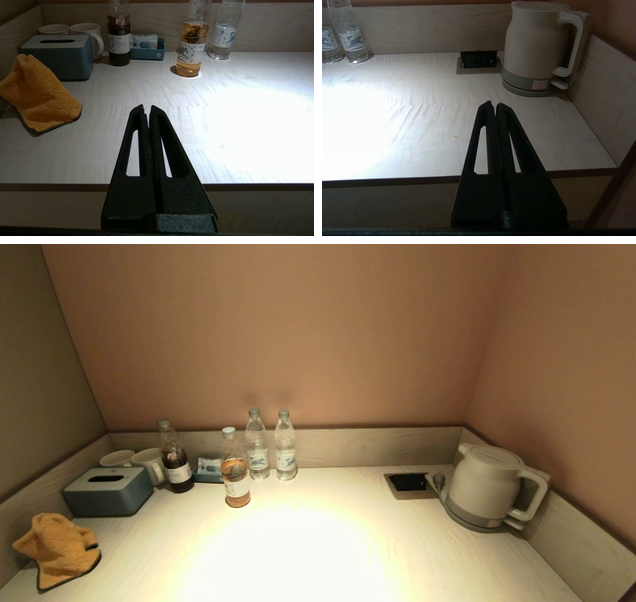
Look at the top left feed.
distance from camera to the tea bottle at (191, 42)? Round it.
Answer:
approximately 20 in
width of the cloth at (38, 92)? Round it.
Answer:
approximately 6 in
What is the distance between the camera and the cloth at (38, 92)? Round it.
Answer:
approximately 16 in
